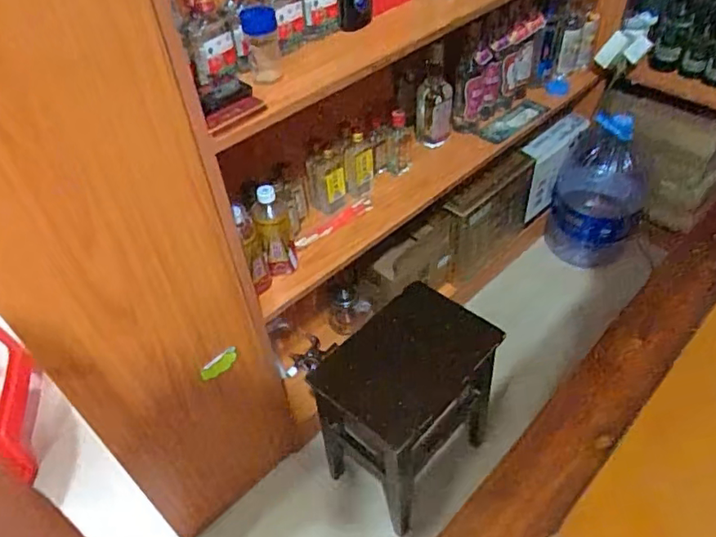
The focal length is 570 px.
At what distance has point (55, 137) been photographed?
0.691 m

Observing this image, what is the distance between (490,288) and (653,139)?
63.6 centimetres

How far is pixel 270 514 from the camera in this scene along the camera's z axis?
1.289 meters

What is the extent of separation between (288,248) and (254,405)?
354 millimetres

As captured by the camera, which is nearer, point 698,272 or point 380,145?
point 698,272

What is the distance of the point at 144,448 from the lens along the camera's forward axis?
1.010 m

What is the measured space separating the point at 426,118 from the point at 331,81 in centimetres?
55.5

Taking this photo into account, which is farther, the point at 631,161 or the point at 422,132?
the point at 631,161

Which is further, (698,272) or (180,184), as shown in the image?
(180,184)

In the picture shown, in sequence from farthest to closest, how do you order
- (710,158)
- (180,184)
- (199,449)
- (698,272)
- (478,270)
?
1. (478,270)
2. (710,158)
3. (199,449)
4. (180,184)
5. (698,272)

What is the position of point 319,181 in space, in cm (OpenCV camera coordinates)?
(-7.9, -18.1, 118.5)

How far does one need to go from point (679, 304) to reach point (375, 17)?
746mm

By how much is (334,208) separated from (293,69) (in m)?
0.408

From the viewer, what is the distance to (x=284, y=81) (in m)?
0.883

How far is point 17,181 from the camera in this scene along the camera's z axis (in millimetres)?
666

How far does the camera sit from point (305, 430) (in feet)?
4.584

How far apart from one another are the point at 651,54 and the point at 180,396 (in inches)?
63.44

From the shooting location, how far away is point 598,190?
175.2 centimetres

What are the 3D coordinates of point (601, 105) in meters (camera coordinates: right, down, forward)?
(0.726, -0.488, 1.710)

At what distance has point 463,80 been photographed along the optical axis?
135.6 centimetres

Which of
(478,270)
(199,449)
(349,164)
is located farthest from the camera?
(478,270)

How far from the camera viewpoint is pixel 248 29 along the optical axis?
86.3 centimetres

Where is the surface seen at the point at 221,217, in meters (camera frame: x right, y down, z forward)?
(-0.215, -0.079, 0.898)
